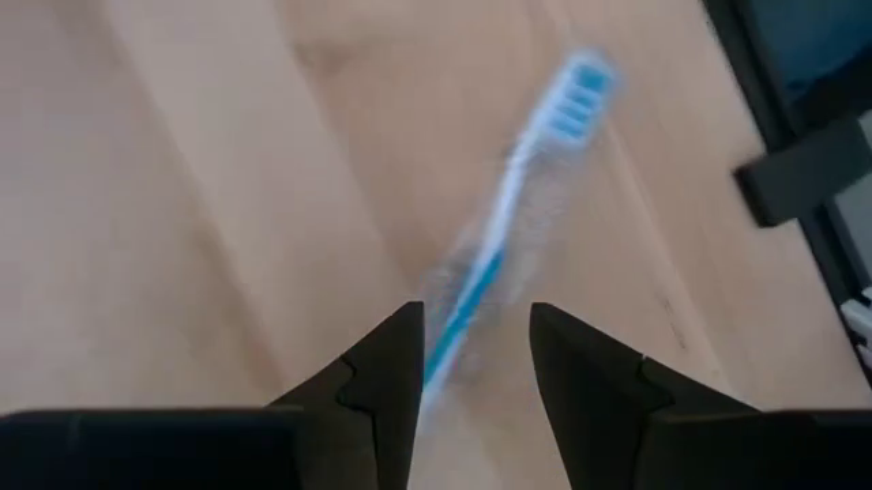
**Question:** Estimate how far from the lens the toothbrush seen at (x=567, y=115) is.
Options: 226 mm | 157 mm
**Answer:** 157 mm

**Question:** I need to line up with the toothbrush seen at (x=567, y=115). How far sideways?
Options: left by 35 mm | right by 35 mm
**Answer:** right by 35 mm

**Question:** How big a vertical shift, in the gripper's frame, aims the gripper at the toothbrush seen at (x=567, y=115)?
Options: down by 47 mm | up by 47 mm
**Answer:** up by 47 mm

